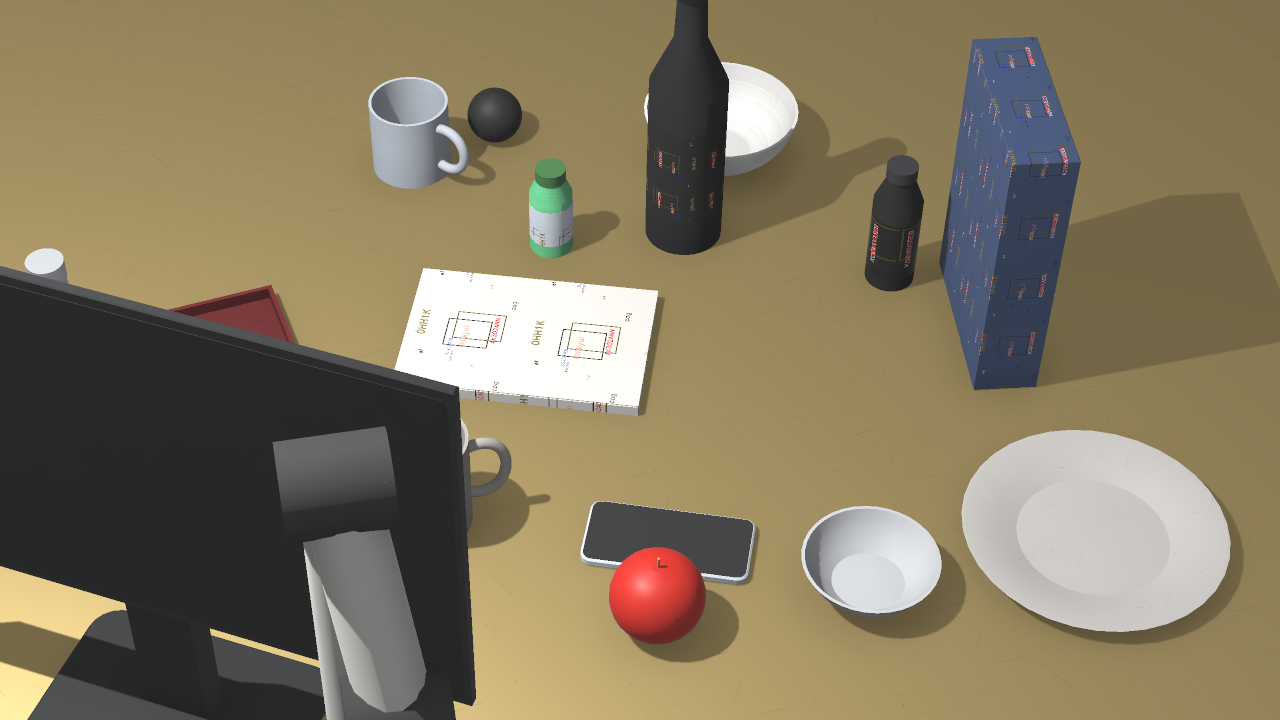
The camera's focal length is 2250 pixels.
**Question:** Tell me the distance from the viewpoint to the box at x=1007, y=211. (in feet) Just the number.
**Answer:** 6.4

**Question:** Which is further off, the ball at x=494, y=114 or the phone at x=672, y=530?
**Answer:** ball

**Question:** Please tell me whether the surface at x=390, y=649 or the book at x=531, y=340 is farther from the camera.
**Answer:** book at x=531, y=340

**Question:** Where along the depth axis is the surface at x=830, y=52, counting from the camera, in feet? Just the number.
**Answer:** 8.1

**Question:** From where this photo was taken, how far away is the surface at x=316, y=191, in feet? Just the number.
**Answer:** 7.5

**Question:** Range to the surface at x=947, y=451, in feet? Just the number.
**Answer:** 6.7

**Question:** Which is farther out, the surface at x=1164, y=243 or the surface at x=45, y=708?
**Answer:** surface at x=1164, y=243

